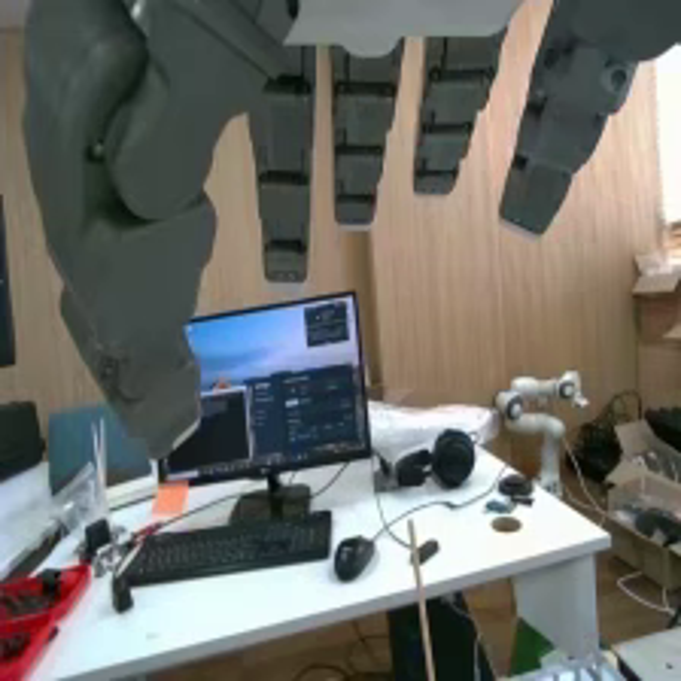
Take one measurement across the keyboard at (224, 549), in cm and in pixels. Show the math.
True size ≈ 41.7 cm
Endpoints: (133, 562), (329, 535)
Size in the image = √((329 - 133)² + (562 - 535)²) = 198 px
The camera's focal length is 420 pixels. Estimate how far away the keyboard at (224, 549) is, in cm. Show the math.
Depth = focal length · true size / size in the image = 420 · 41.7 / 198 = 88.5 cm
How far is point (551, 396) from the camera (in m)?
2.554
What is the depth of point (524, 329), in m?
2.726
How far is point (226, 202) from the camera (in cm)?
250.9
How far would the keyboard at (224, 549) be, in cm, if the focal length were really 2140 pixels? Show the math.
Depth = focal length · true size / size in the image = 2140 · 41.7 / 198 = 450.7 cm
